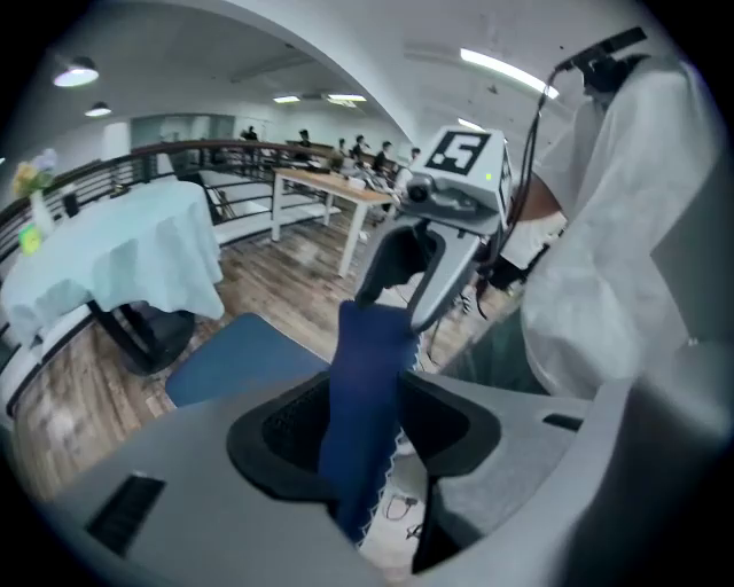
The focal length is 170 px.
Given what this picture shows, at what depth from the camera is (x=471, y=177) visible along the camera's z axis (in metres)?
0.113

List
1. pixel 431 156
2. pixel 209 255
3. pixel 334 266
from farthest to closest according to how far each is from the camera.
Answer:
pixel 334 266
pixel 209 255
pixel 431 156

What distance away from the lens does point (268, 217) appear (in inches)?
77.16

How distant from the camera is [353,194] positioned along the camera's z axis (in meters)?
1.160

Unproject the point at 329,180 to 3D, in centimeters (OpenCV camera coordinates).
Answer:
(-29.8, -93.0, 129.4)

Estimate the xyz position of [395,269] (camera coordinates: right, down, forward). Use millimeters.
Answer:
(33, -24, 193)

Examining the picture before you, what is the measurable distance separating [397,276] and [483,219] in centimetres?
10.7

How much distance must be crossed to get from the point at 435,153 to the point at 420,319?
15.9cm

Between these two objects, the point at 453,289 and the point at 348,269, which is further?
the point at 348,269

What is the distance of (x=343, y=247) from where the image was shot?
204.8cm

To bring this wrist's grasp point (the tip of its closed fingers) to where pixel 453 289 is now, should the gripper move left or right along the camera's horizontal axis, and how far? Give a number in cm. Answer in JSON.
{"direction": "right", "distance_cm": 6.0}

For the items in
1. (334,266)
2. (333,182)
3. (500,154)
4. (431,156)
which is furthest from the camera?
(334,266)

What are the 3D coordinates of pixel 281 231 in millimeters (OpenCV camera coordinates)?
(-1019, -737, 1931)

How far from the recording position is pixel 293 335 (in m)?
0.991

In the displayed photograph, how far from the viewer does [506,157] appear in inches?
4.16

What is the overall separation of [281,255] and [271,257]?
10.4 cm

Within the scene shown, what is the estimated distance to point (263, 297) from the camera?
112.8 centimetres

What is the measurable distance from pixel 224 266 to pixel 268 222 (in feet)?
2.937

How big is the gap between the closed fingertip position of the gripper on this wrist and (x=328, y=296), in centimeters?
126.7

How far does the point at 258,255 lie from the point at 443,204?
5.629 feet

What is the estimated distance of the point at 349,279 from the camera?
1588 millimetres

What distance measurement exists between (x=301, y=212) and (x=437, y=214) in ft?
8.833

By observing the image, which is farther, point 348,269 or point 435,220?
point 348,269

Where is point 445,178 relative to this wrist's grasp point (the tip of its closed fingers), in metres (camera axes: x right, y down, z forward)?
(0.062, -0.153, 0.019)

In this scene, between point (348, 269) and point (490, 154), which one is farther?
point (348, 269)

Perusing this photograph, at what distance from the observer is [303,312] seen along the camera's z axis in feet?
3.758
